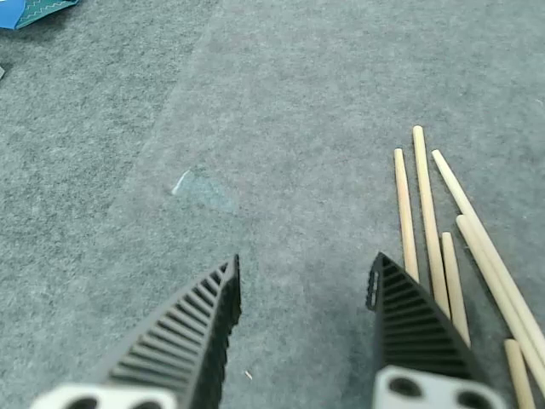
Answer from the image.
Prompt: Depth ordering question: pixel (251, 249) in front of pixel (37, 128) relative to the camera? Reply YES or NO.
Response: YES

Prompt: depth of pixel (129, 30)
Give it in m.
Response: 0.325

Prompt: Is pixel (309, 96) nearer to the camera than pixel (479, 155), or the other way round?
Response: pixel (479, 155)

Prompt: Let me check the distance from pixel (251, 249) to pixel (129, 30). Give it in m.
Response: 0.233

